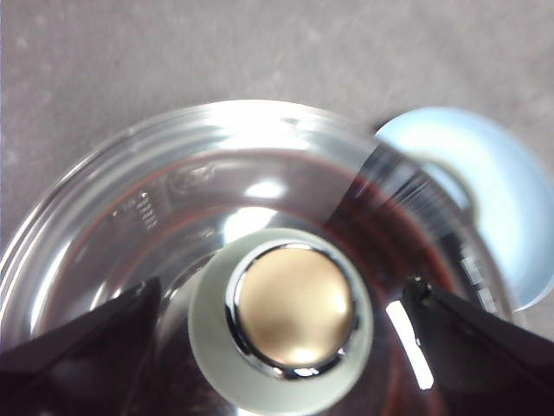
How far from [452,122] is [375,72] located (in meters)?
0.095

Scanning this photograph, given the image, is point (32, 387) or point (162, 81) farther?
point (162, 81)

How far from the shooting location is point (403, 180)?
22.2 cm

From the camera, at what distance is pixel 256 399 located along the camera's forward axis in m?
0.136

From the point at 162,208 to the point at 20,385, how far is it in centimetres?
16.3

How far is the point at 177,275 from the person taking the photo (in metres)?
0.240

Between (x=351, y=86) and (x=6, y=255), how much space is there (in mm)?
338

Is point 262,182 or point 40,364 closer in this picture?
point 40,364

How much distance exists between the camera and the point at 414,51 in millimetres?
438

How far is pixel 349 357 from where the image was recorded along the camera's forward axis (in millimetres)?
138

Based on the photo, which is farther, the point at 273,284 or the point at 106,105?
the point at 106,105

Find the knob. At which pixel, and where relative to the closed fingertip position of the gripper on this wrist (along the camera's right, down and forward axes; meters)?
(290, 307), offset (0.002, 0.005, -0.007)

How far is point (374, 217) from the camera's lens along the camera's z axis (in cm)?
23.7

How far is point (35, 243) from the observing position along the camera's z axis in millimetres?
179

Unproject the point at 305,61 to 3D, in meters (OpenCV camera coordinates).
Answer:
(0.023, -0.153, 0.412)

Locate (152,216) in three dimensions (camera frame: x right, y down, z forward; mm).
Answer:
(-76, 4, 228)

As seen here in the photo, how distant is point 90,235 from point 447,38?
0.435 m

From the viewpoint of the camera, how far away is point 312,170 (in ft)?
0.775
